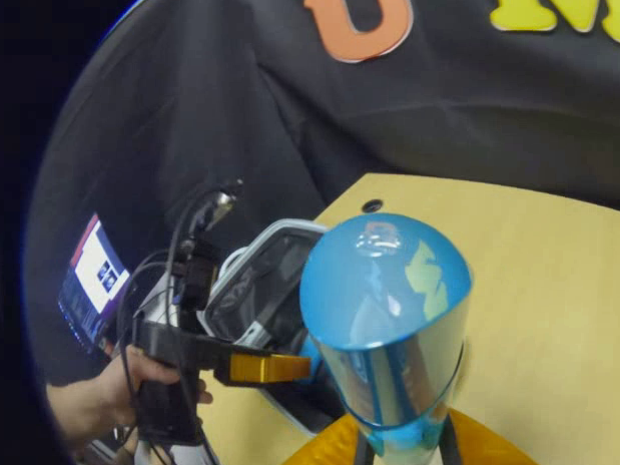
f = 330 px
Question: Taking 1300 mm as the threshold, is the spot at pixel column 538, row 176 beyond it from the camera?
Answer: No.

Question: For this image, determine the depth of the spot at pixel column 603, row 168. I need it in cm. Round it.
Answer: About 44 cm from the camera.

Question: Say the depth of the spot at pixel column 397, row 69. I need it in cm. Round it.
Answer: Somewhere near 62 cm.

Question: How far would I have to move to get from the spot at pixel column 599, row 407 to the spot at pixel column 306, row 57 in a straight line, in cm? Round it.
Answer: Around 89 cm, point to point.

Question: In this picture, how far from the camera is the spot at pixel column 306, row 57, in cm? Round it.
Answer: Roughly 68 cm from the viewpoint.

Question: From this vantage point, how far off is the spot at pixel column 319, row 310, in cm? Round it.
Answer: Roughly 6 cm from the viewpoint.

